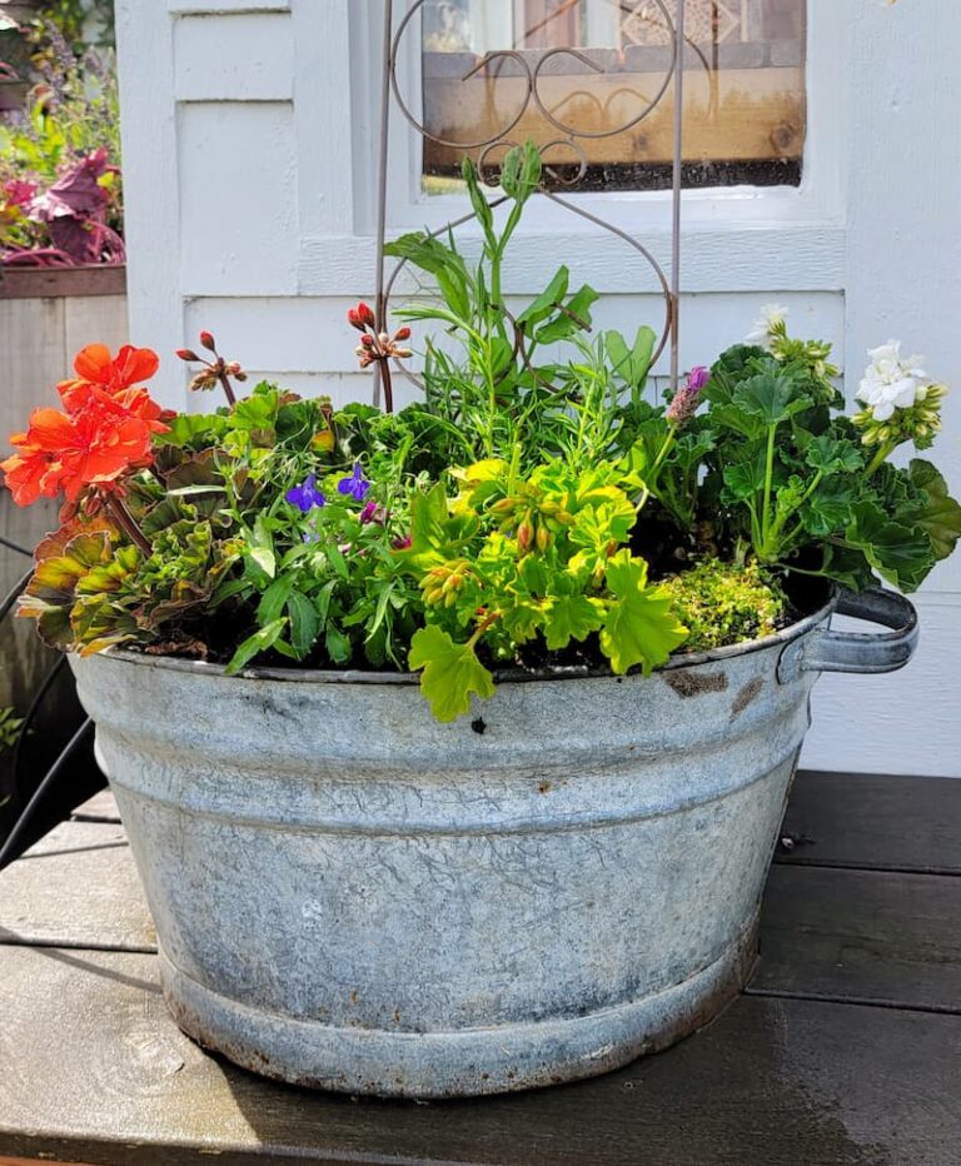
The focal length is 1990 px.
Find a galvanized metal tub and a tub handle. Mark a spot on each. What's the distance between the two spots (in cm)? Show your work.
Galvanized metal tub: at (462, 856), depth: about 131.5 cm
Tub handle: at (856, 642), depth: about 141.1 cm
Offset across the image: about 31.2 cm
Depth offset = 141.1 - 131.5 = 9.6 cm
Straight-line distance = sqrt(offset across the image^2 + depth offset^2) = sqrt(31.2^2 + 9.6^2) = 32.6 cm
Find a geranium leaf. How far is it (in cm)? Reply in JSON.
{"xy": [637, 617], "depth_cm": 124.8}
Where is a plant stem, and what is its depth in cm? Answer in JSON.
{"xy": [767, 488], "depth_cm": 142.4}
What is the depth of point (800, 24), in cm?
189.0
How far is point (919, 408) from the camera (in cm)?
145.4
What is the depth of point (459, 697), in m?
1.233
